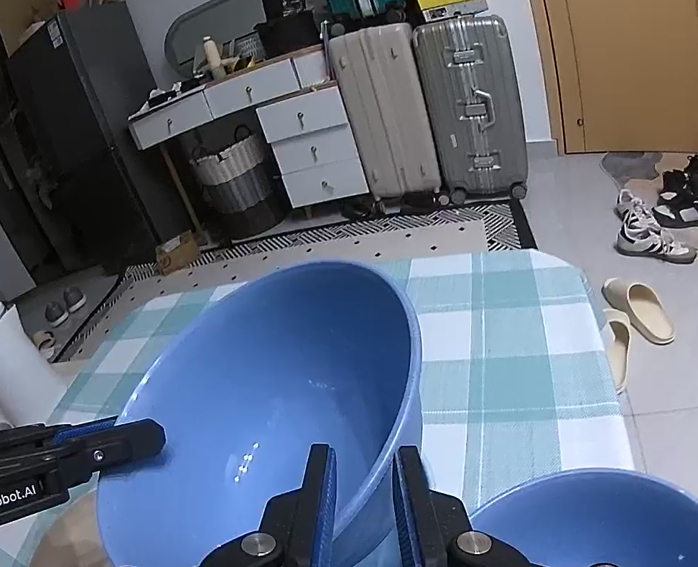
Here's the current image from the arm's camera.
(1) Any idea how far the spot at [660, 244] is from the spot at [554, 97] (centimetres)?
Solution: Roughly 126.2 cm.
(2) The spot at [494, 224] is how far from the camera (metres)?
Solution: It's roughly 1.722 m from the lens.
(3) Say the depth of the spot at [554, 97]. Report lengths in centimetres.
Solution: I'd say 210.9 cm.
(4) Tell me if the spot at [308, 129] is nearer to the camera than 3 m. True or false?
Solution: true
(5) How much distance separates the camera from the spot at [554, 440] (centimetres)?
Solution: It's about 32.8 cm away.
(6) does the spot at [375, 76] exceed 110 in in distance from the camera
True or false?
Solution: false
